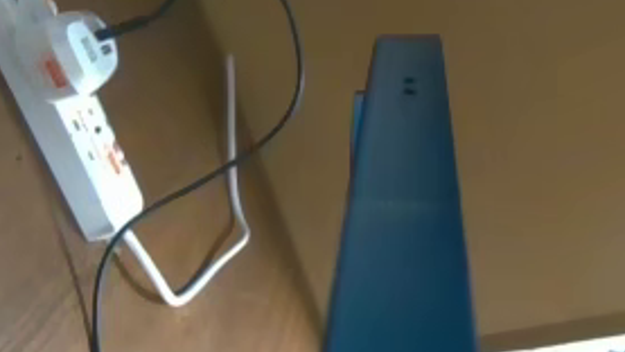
As far as I can tell, point column 238, row 339 is 28.9 inches from the camera.
Point column 601, row 71 lies at roughly 32.3 inches from the camera.
distance from point column 601, row 71 to point column 269, row 274 is roughly 17.7 inches
When point column 569, row 337 and point column 43, row 262 are compared by distance to the camera, the closer is point column 43, row 262.
The depth of point column 269, row 274 is 34.0 inches.
A straight line from point column 238, row 339 to point column 43, row 262 would be 11.2 inches long.
